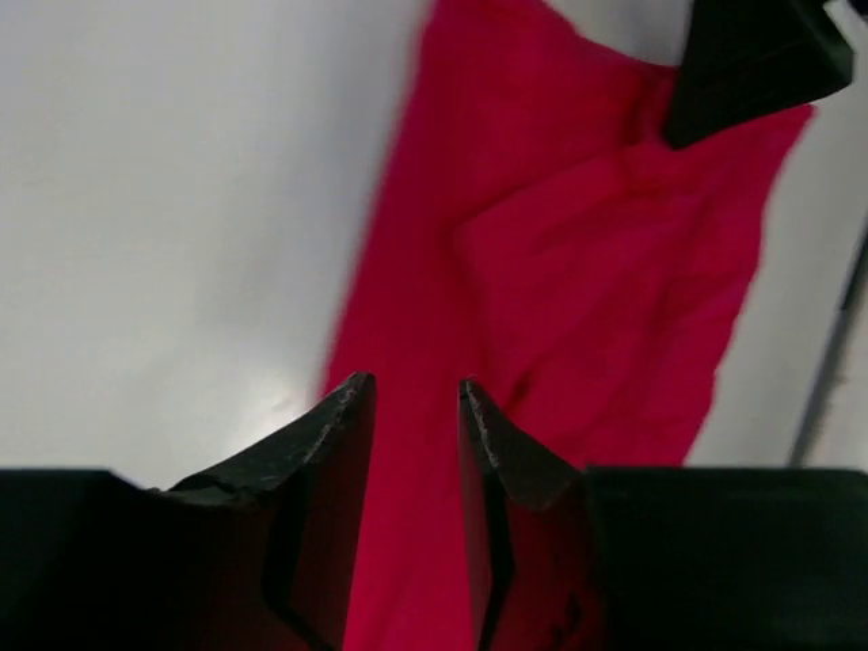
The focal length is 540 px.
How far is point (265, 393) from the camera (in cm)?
28.8
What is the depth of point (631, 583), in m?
0.031
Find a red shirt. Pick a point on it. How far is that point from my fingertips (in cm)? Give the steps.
Where the fingertips would meet: at (412, 390), depth ≈ 14.9 cm
Red shirt: at (570, 271), depth ≈ 30.1 cm
Ahead = object depth − fingertip depth = 30.1 − 14.9 = 15.2 cm
Right of the fingertips ≈ 8.3 cm
Down from the fingertips ≈ -5.0 cm
Straight-line distance = √(ahead² + right² + down²) = √(15.2² + 8.3² + (-5.0)²) = 18.0 cm
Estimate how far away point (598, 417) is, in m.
0.315
